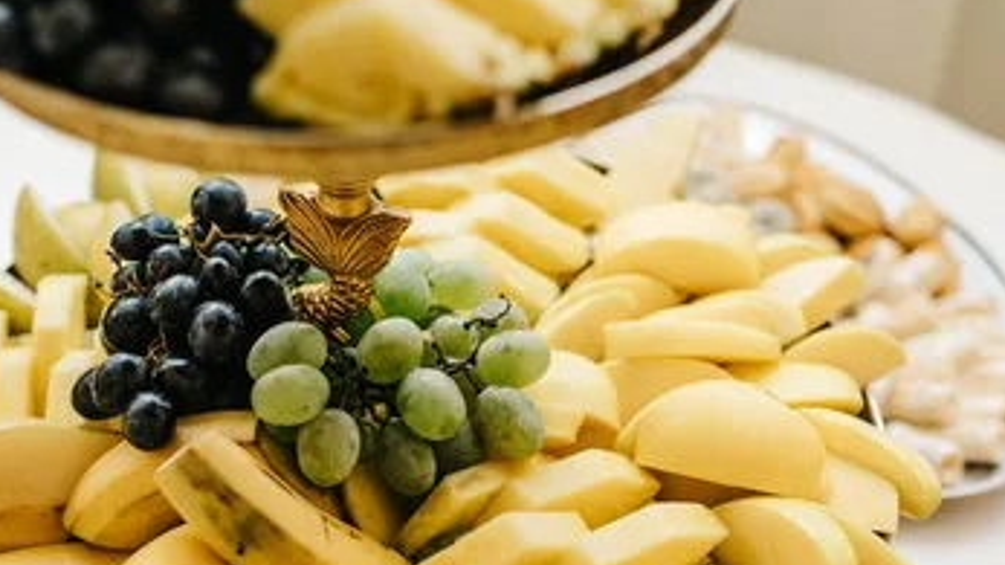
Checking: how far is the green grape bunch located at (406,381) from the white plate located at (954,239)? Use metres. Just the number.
0.391

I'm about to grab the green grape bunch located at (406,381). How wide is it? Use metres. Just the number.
0.098

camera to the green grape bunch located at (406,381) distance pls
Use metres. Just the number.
0.569

